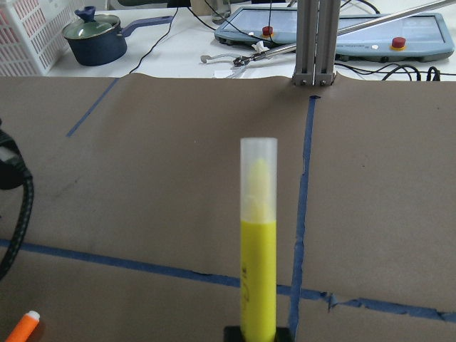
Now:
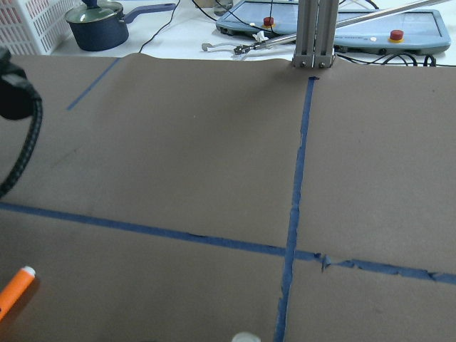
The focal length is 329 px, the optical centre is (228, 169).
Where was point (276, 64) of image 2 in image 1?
[276, 82]
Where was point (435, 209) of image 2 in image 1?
[443, 240]
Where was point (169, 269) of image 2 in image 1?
[173, 312]
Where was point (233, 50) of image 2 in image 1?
[232, 62]
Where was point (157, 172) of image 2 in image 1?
[158, 203]
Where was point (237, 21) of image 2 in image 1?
[235, 30]
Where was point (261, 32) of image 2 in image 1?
[261, 42]
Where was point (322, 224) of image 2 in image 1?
[327, 259]
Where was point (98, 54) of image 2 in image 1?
[97, 72]
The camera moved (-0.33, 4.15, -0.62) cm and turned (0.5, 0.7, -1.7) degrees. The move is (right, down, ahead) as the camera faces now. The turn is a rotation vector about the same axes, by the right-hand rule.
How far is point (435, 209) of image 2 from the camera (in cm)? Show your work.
Match in image 1: (443, 240)
Lens distortion: small
Corrected for the turn = (443, 240) rotated by (-0.5, -0.7, 1.7) degrees = (436, 249)
Disparity in y = 249 − 209 = 40 px
Pixels from centre = 249 − 169 = 80 px
Depth = (focal length × move down − pixels from centre × move ahead) ÷ disparity = (329 × 4.15 − 80 × (-0.62)) ÷ 40 = (1365.35 − (-49.6)) ÷ 40 = 1414.95 ÷ 40 = 35.4 cm
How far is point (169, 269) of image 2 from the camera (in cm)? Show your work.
Match in image 1: (173, 312)
Lens distortion: small
Corrected for the turn = (173, 312) rotated by (-0.5, -0.7, 1.7) degrees = (164, 314)
Disparity in y = 314 − 269 = 45 px
Pixels from centre = 314 − 169 = 145 px
Depth = (focal length × move down − pixels from centre × move ahead) ÷ disparity = (329 × 4.15 − 145 × (-0.62)) ÷ 45 = (1365.35 − (-89.9)) ÷ 45 = 1455.25 ÷ 45 = 32.3 cm
